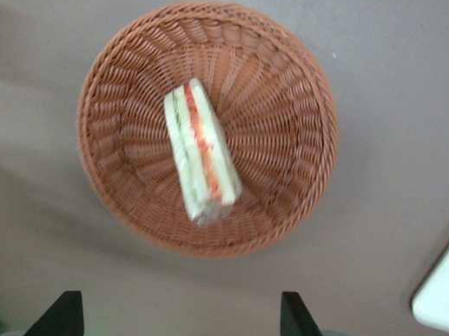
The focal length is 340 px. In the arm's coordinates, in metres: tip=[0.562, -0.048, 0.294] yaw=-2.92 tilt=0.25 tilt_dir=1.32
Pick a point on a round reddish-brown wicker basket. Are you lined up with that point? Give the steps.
Round reddish-brown wicker basket: pixel (264, 82)
Going straight down, the gripper lands at: (217, 171)
Offset right in the picture ~ 0.046 m
Offset up in the picture ~ 0.077 m
Picture right, in the arm's axes = (cos(yaw), sin(yaw)) = (cos(-2.92), sin(-2.92)) = (-0.976, -0.220)
Picture up, in the arm's axes = (-sin(yaw), cos(yaw)) = (0.220, -0.976)
Move = offset right * picture right + offset up * picture up = 0.046 * (-0.976, -0.220) + 0.077 * (0.220, -0.976) = (-0.028, -0.085) m
New position = tip + move = (0.562, -0.048) + (-0.028, -0.085) = (0.534, -0.133) m
Distance to move = sqrt((-0.028)**2 + (-0.085)**2) = 0.089 m
Lined up (within 0.02 m)? 0.089 >= 0.02, so no
